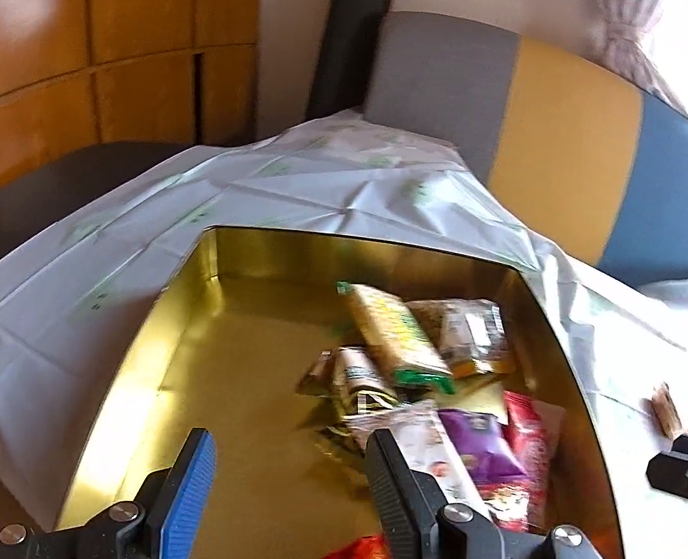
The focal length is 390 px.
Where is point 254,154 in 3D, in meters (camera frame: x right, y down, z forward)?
(-0.140, -0.208, 0.605)

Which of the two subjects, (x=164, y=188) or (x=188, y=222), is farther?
(x=164, y=188)

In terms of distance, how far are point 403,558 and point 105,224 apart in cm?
45.5

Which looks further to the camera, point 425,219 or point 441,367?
point 425,219

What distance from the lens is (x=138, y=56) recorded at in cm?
76.1

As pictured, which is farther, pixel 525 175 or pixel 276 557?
pixel 525 175

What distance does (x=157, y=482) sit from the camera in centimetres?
7.9

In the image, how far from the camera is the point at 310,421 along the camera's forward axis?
0.227 metres

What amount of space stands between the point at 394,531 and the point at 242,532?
128 millimetres

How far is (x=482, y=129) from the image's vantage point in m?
0.927

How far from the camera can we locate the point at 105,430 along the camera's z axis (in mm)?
154

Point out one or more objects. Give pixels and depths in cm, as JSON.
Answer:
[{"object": "white packet", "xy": [432, 449], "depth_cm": 17.5}, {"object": "gold tin", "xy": [147, 348], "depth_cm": 21.0}, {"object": "purple packet", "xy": [476, 442], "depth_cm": 18.8}, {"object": "yellow-green cracker pack", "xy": [394, 335], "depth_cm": 25.1}]

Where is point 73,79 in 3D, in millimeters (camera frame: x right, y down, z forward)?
(-549, -462, 607)

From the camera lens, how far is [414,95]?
0.956 m

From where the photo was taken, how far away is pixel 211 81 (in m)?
1.080

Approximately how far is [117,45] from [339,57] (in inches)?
24.57

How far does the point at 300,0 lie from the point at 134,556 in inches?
59.59

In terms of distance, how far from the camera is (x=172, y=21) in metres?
0.813
